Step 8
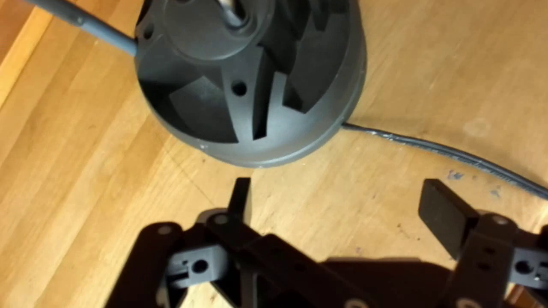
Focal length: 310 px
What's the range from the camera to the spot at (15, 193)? 30.8 centimetres
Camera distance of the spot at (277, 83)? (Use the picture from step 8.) 17.9 centimetres
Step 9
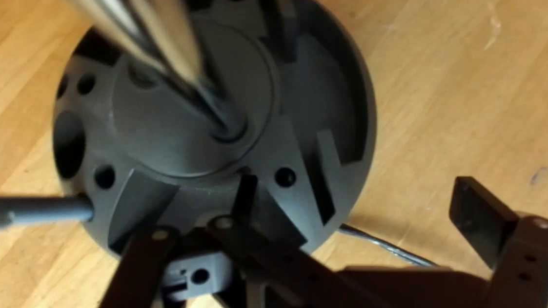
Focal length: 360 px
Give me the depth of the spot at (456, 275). 9.3 centimetres
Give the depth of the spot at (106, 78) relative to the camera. 16.0 centimetres
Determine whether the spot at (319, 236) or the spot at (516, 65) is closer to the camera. the spot at (319, 236)
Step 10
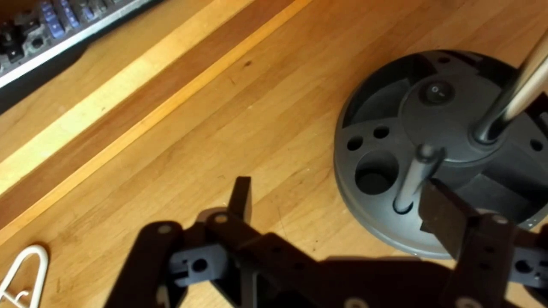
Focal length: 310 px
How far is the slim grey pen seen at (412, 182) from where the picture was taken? 19.1 centimetres
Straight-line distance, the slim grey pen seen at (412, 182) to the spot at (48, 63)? 23.2 centimetres
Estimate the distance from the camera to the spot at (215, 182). 33.2 centimetres
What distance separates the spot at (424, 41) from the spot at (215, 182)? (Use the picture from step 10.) 26.6 centimetres
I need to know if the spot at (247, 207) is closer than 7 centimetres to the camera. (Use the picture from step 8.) no
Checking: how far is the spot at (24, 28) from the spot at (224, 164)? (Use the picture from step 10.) 19.6 centimetres
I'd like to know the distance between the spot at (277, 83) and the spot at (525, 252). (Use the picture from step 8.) 13.4 centimetres
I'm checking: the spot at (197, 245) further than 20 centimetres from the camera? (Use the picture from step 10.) no
